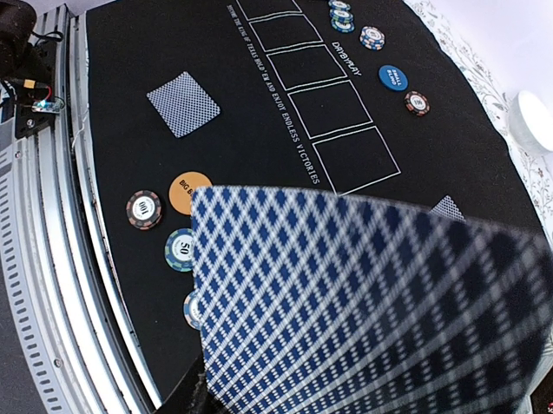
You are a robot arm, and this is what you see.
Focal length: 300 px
the surface at column 183, row 41 depth: 37 cm
front-most of the surface at column 39, row 101, the surface at column 93, row 355: the surface at column 93, row 355
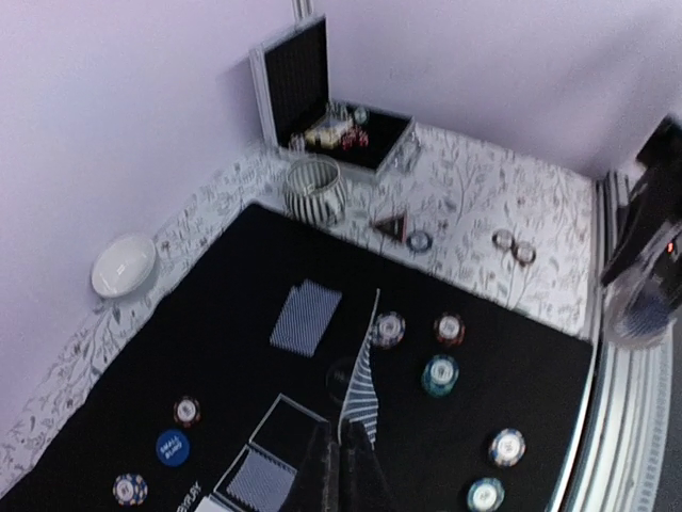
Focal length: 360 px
the surface at column 613, row 332 depth: 14 cm
front-most of the surface at column 390, row 68, the surface at column 232, row 258: the surface at column 232, row 258
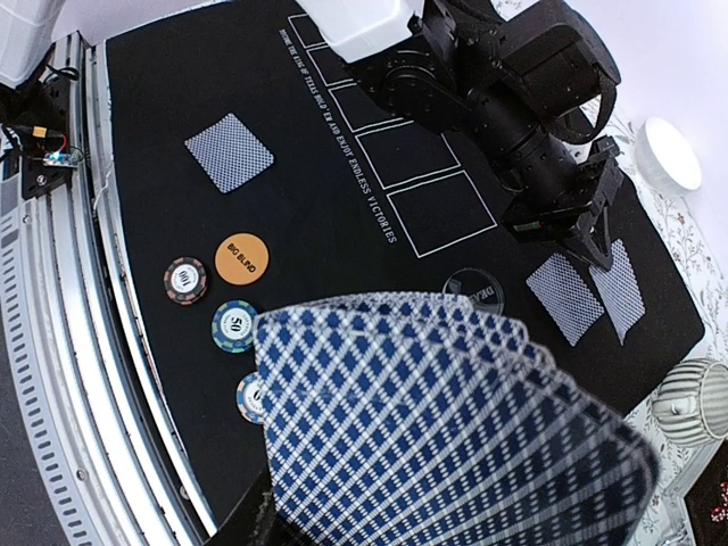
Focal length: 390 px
the surface at column 64, row 377 depth: 27 cm
front-most of the surface at column 375, row 246, the surface at column 329, row 485: the surface at column 329, row 485
